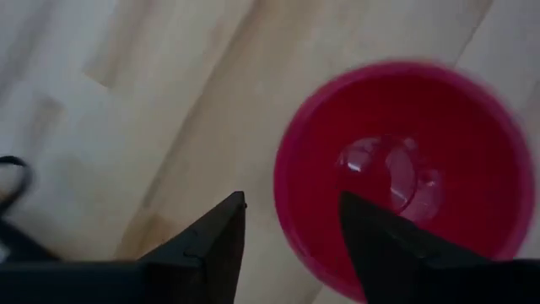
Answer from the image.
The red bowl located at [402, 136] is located 4.2in from the end effector's fingertips.
